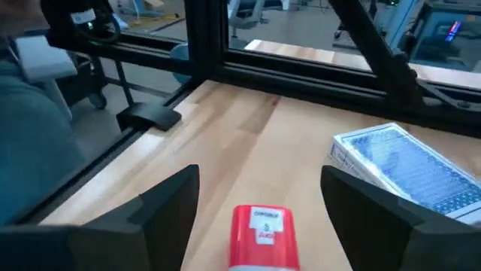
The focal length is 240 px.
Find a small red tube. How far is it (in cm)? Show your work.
Position in the image: (262, 235)
Edges: (230, 237), (295, 237)
Apparent size = 295 - 230 = 65 px
Real size: about 3.1 cm
Depth = focal length * real size / apparent size = 240 * 3.1 / 65 = 11.4 cm
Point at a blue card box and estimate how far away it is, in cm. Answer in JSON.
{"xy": [403, 167], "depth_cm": 17.0}
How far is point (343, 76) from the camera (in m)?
0.278
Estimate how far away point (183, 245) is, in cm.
8.3
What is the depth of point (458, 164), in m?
0.197
